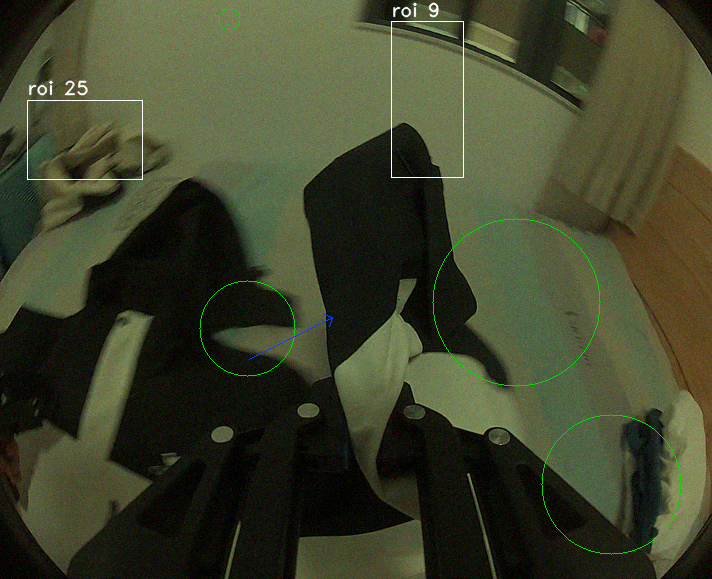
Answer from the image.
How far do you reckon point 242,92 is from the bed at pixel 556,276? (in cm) 89.1cm
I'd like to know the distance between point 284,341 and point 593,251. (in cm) 90.1cm
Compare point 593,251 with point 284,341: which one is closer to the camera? point 284,341
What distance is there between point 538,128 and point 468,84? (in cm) 24.0cm
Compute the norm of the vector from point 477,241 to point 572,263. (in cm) 31.0cm
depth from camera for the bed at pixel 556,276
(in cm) 52.1cm
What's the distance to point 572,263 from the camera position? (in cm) 56.3cm
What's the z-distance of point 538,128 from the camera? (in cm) 54.4cm
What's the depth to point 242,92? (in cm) 51.8cm
